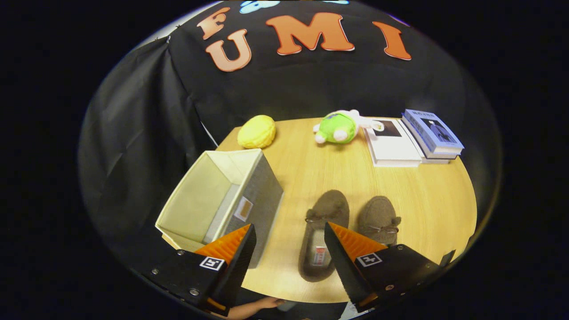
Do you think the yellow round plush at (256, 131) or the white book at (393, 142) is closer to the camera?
That would be the white book.
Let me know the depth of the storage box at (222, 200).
It's about 408 millimeters away.
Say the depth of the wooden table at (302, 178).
Roughly 434 millimeters.
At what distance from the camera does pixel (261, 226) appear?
Depth: 277 millimeters.
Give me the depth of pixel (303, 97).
Around 668 millimeters.
